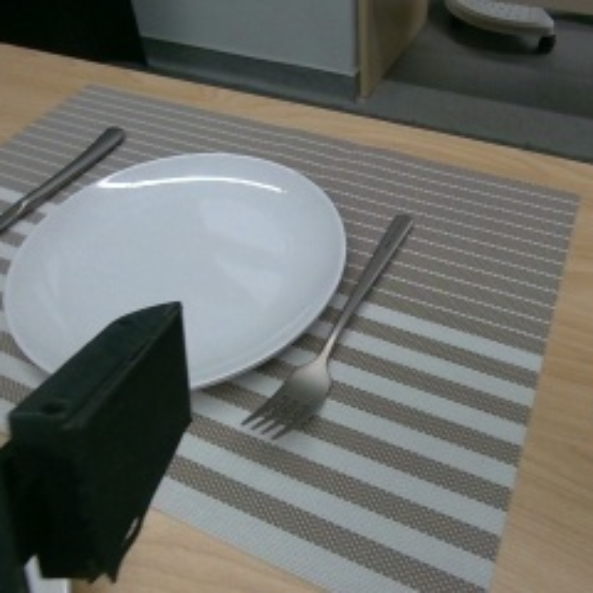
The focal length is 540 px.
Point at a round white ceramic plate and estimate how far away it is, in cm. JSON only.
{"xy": [208, 231], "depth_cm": 35.7}
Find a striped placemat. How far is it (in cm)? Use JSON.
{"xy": [364, 500], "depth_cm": 24.2}
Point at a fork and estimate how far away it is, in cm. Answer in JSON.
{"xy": [292, 406], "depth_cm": 27.2}
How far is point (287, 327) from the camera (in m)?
0.286
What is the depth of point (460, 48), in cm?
179.1
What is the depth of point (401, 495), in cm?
24.3
